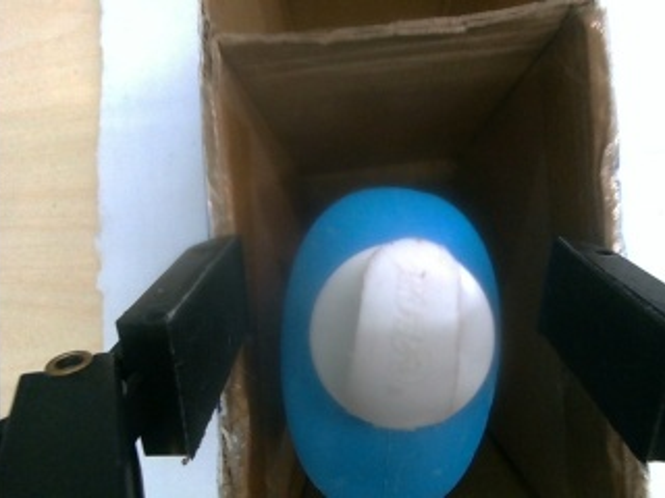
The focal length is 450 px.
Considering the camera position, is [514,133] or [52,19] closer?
[514,133]

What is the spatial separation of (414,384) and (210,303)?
41 mm

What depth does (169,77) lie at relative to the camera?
298mm

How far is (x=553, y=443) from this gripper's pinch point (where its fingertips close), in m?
0.085

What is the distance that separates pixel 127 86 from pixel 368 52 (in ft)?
0.767

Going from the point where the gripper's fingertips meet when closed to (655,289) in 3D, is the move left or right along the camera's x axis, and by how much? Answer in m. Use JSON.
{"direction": "right", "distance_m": 0.040}

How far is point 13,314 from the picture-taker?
1.026ft

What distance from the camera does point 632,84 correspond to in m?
0.268

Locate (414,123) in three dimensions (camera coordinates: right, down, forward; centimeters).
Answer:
(3.5, -5.3, 18.9)

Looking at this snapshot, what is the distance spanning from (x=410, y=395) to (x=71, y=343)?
0.290 metres

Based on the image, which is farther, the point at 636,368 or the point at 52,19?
the point at 52,19

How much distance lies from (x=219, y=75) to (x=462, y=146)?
149 millimetres

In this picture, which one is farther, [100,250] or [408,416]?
[100,250]

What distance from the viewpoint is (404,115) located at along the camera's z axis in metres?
0.176

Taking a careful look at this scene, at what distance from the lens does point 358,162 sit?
0.246 metres

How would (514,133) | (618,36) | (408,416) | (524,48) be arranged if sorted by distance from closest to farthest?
(408,416), (524,48), (514,133), (618,36)

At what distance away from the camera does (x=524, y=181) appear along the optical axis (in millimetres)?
159

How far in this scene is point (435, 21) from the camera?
0.377 ft

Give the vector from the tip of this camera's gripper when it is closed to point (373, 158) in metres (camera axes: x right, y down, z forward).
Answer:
(0.008, -0.056, 0.127)

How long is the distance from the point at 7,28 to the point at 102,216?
0.160 meters

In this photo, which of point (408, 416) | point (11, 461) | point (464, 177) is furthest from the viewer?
point (464, 177)

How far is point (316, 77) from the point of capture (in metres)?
0.137

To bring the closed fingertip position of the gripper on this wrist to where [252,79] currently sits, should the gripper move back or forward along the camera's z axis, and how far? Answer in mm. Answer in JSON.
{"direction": "forward", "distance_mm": 21}

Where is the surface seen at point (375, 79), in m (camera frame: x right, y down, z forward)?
(0.014, -0.053, 0.142)

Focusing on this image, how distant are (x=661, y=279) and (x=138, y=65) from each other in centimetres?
35.4

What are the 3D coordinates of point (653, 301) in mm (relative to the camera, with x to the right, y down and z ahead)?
(51, 8, 69)

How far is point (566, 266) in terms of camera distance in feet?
0.293
